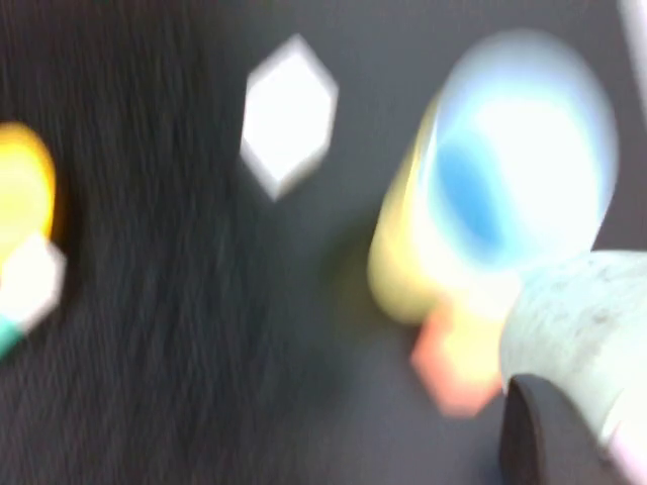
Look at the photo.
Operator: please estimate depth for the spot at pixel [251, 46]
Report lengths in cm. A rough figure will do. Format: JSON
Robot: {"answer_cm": 37}
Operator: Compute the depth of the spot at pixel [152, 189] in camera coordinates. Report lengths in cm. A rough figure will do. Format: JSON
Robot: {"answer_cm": 34}
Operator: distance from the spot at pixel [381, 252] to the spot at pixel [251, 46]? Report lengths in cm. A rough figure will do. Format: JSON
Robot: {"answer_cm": 15}
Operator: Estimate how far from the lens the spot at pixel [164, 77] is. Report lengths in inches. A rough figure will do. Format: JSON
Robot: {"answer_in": 14}
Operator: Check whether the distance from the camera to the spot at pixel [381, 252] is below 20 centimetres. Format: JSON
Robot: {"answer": false}
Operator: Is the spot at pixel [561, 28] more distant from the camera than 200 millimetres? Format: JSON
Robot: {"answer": true}
